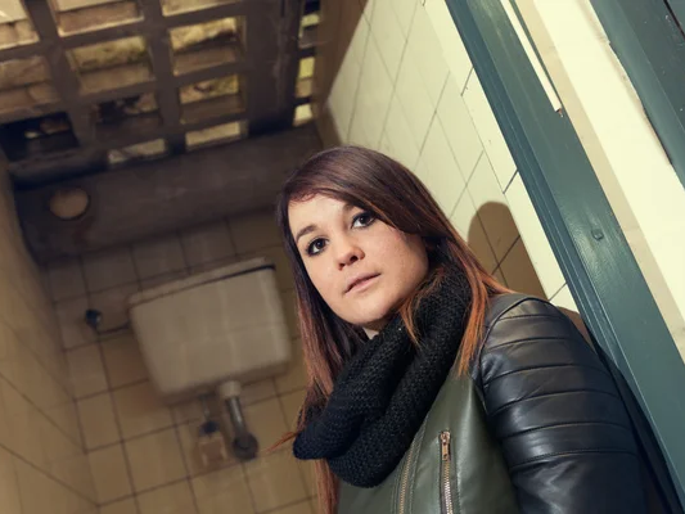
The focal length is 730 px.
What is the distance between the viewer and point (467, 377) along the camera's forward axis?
0.92 meters

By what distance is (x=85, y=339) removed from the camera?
242 cm

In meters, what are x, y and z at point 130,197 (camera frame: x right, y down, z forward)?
(-0.70, -0.20, 2.38)

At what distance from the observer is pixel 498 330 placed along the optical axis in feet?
3.01

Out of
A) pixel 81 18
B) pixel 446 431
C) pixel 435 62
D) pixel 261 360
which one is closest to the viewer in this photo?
pixel 446 431

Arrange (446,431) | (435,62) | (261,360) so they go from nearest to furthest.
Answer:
(446,431) → (435,62) → (261,360)

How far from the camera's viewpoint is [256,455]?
2.31 meters

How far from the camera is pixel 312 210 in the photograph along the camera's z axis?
3.67 feet

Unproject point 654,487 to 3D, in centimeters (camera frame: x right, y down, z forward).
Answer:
(39, 29, 91)

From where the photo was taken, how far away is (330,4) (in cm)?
205

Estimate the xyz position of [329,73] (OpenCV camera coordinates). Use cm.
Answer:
(-4, -57, 225)

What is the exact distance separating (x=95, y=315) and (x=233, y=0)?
1.10 metres

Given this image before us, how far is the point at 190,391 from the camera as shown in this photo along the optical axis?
2235mm

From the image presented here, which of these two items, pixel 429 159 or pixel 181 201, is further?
pixel 181 201

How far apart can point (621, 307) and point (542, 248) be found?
19 centimetres

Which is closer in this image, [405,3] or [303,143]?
[405,3]

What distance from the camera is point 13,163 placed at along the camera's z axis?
2.25 m

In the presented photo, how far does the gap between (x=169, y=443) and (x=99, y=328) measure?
17.6 inches

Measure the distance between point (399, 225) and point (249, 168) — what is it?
4.72 feet

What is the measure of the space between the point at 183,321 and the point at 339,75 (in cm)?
88

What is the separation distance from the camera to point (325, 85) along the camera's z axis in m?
2.33

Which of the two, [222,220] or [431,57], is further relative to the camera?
[222,220]

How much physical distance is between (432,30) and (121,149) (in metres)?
1.36
